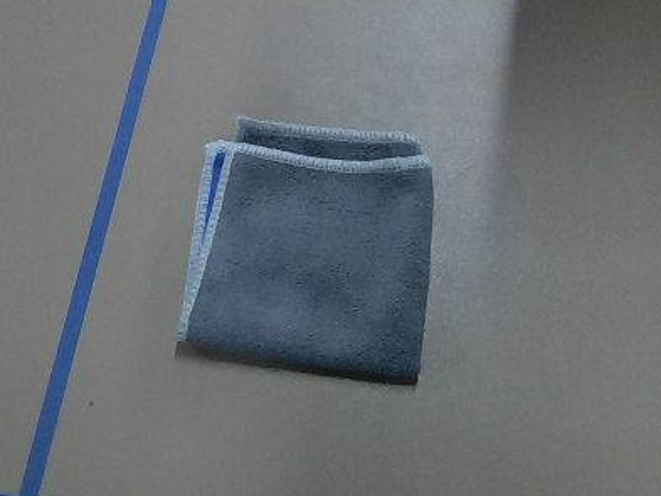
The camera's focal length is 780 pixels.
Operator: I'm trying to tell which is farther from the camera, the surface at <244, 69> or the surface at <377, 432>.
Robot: surface at <244, 69>
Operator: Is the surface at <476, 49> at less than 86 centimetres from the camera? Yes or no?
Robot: Yes.
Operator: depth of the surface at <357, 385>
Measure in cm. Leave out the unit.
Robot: 39.2
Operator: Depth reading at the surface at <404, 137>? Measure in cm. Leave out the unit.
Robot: 43.8
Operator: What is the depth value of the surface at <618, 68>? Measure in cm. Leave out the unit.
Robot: 46.5
